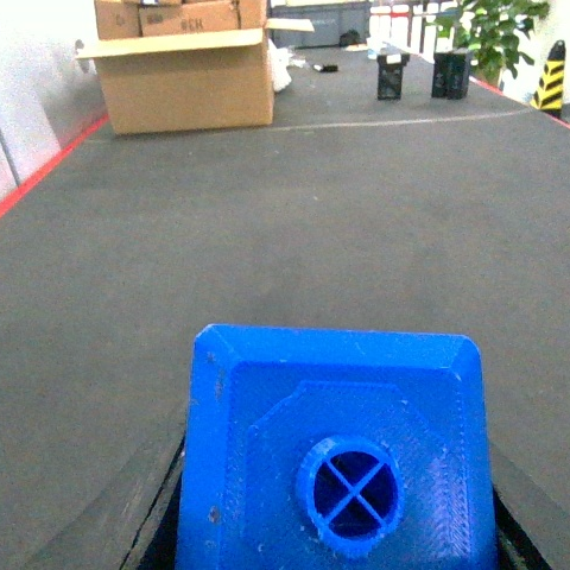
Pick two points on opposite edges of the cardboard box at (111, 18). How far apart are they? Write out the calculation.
Real span ≈ 11.1 cm
Endpoints: (96, 20), (138, 17)
Apparent span = √((138 - 96)² + (20 - 17)²) = 42 px
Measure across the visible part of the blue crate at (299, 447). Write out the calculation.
Real span ≈ 4.4 cm
Endpoints: (187, 447), (486, 447)
Apparent span = 486 - 187 = 299 px
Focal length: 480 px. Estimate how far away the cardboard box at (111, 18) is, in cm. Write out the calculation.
Distance = focal length · real span / apparent span = 480 · 11.1 / 42 = 126.9 cm
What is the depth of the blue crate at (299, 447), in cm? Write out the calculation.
Distance = focal length · real span / apparent span = 480 · 4.4 / 299 = 7.1 cm
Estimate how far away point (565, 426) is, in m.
0.422
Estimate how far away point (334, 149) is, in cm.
113.4
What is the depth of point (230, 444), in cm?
6.7
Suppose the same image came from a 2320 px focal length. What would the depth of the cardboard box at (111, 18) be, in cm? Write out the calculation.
Distance = focal length · real span / apparent span = 2320 · 11.1 / 42 = 613.1 cm
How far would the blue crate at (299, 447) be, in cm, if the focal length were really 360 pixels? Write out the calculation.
Distance = focal length · real span / apparent span = 360 · 4.4 / 299 = 5.3 cm
